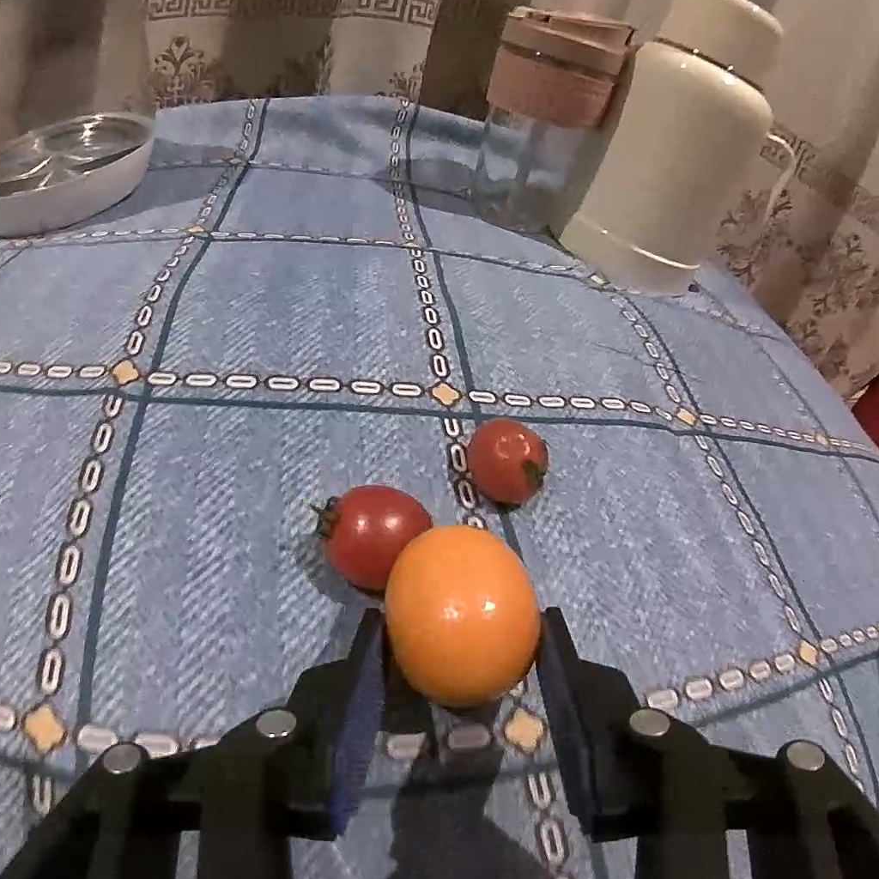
Q1. Getting the smaller red tomato at (505, 463) to the cream thermos jug means moving it which way on screen, right or left?
A1. Right.

Q2. In the photo, is the larger red tomato at (374, 536) further right or further left than the cream thermos jug?
A2. Left.

Q3. If the fingers spread to 1 centimeter, is the smaller red tomato at (505, 463) too wide for them? (Y/N)
A3. Y.

Q4. In the wrist camera image, which vertical direction is the smaller red tomato at (505, 463) from the cream thermos jug? Reply with down or up.
A4. Down.

